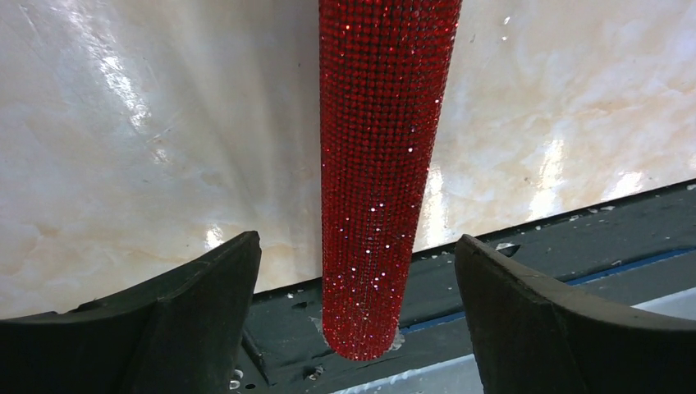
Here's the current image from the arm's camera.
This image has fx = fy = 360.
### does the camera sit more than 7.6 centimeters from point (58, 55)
yes

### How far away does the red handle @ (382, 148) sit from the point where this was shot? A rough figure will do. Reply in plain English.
The red handle @ (382, 148) lies at roughly 11 centimeters from the camera.

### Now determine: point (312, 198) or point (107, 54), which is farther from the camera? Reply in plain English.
In terms of distance to the camera, between point (312, 198) and point (107, 54) the larger belongs to point (312, 198).

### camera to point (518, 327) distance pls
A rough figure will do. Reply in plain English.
The photo places point (518, 327) at a depth of 9 centimeters.

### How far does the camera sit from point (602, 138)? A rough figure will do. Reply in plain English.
The distance from the camera to point (602, 138) is 18 centimeters.

